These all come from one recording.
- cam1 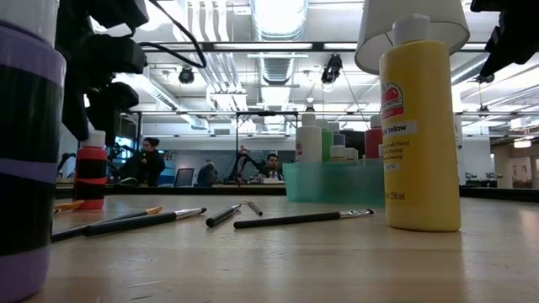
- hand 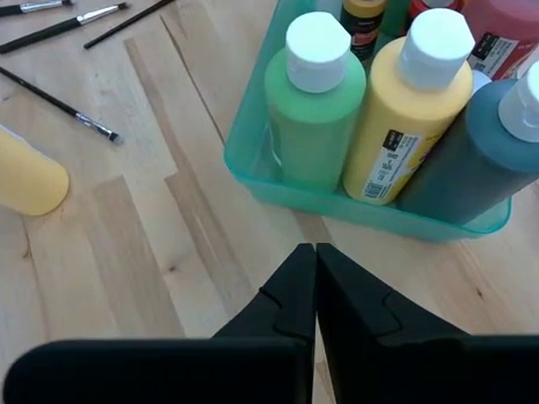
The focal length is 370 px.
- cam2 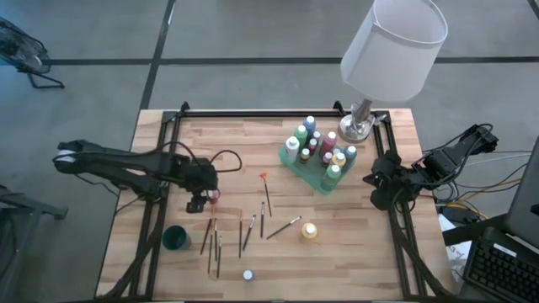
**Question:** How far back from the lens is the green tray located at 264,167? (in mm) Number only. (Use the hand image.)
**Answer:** 314

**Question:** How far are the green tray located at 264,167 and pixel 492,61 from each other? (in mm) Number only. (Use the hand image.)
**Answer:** 178

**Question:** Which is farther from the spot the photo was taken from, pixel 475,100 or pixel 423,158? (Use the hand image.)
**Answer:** pixel 423,158

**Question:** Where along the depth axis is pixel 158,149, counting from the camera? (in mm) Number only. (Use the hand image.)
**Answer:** 327

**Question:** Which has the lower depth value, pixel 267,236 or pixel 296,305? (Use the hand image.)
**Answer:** pixel 296,305

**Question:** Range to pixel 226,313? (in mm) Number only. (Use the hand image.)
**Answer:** 279

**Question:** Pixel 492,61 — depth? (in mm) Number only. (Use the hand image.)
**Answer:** 212

